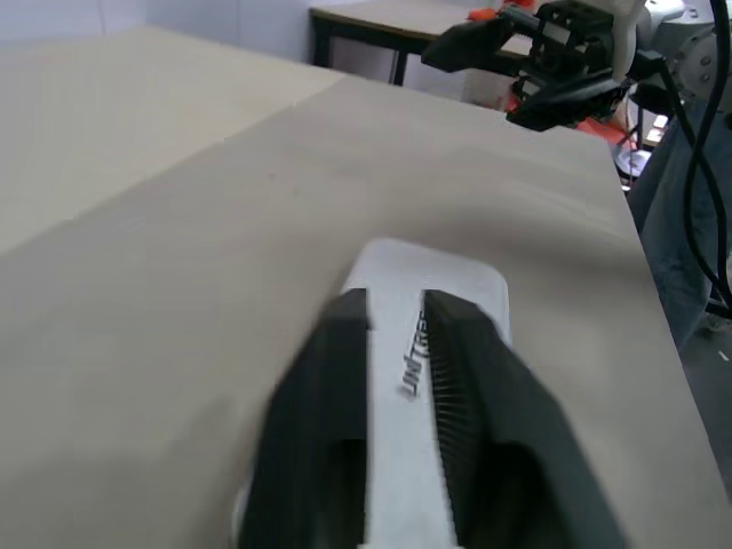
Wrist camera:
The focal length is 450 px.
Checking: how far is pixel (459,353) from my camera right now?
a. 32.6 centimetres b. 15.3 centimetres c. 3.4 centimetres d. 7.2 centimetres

d

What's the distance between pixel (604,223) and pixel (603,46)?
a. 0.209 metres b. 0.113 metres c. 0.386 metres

a

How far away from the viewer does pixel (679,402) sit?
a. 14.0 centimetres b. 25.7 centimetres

b

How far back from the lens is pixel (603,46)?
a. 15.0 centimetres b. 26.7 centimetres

b

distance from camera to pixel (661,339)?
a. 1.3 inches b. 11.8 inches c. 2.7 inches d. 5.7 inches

b

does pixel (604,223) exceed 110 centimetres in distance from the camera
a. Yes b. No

b

